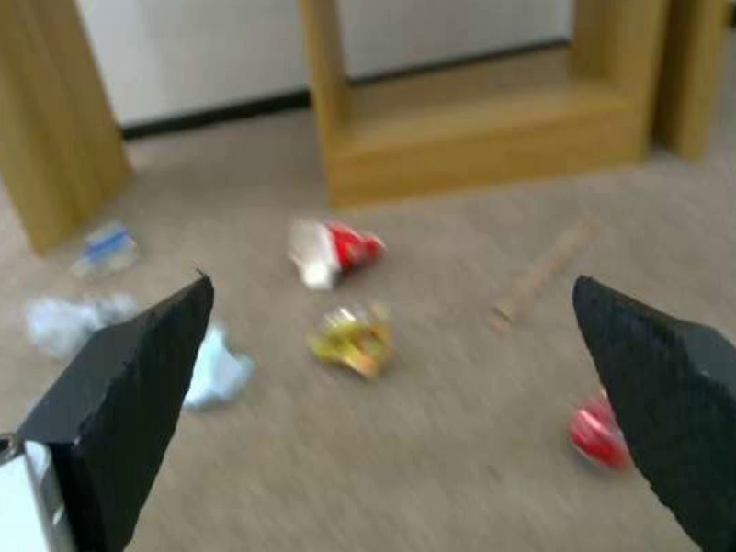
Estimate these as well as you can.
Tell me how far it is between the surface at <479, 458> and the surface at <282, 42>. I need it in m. 1.214
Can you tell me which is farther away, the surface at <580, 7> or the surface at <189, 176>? surface at <189, 176>
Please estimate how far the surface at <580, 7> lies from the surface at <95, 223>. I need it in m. 1.191
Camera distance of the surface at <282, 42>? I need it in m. 1.376
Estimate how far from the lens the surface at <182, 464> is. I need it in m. 0.500
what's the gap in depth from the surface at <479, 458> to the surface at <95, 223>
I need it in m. 0.614
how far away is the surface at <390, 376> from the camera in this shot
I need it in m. 0.547
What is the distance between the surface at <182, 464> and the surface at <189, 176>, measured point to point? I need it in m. 0.816
